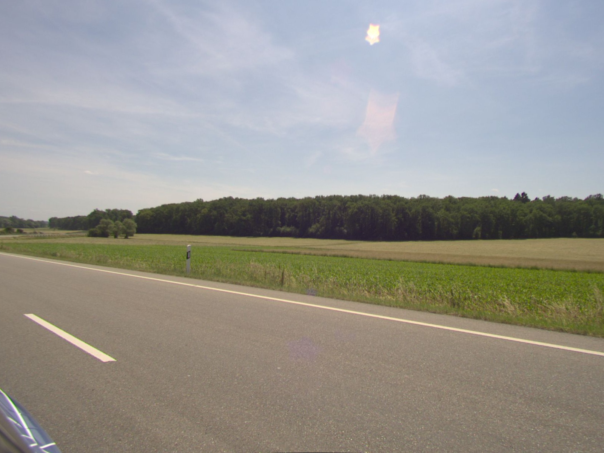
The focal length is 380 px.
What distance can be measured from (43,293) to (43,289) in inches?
30.9

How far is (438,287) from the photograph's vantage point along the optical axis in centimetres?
1870

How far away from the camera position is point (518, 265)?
171ft

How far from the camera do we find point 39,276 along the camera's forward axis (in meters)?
13.6

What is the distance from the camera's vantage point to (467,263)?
186ft

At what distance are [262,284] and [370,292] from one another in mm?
6597

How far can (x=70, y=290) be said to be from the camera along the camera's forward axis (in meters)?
10.1

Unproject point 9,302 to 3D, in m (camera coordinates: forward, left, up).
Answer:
(8.42, 6.32, -1.58)

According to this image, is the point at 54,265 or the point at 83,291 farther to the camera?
the point at 54,265

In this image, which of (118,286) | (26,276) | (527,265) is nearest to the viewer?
(118,286)

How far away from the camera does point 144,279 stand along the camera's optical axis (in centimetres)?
1240

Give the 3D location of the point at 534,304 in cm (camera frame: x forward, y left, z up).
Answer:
(1269, -803, -260)

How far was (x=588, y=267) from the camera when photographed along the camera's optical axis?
46778 mm

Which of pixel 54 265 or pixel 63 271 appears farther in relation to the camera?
pixel 54 265

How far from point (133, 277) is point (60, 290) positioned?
2.90m

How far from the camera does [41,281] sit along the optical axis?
1205 centimetres

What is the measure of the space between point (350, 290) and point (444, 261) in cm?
4880

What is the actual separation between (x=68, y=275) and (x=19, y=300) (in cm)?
570

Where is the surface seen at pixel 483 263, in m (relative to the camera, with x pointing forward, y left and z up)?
(55.22, -27.23, -5.33)

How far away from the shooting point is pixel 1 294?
9610 mm

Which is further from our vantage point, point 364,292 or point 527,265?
point 527,265

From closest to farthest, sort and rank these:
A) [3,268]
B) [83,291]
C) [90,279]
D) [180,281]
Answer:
[83,291] → [180,281] → [90,279] → [3,268]

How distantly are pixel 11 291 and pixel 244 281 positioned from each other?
6356mm
